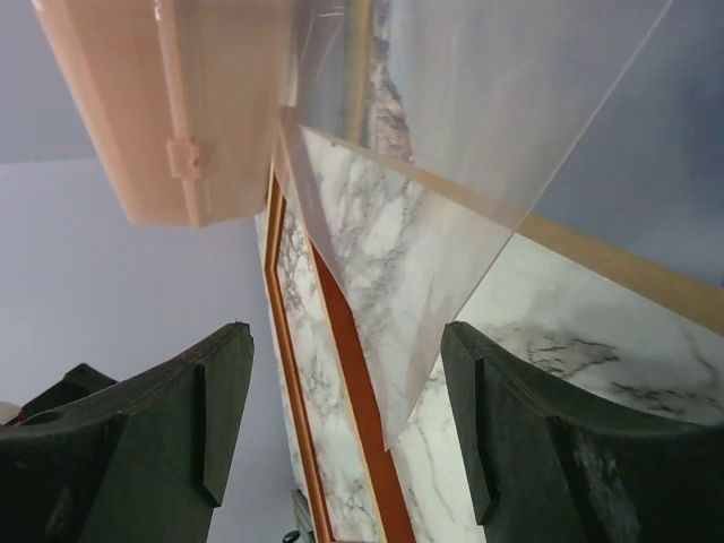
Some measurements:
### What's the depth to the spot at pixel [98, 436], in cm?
Close to 6.3cm.

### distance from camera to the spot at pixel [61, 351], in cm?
82.7cm.

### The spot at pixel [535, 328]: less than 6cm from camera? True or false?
false

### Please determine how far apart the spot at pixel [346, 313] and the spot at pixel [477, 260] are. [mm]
Best guess: 200mm.

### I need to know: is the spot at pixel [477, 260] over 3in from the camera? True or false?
true

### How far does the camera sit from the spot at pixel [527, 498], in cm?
Close to 7.5cm.

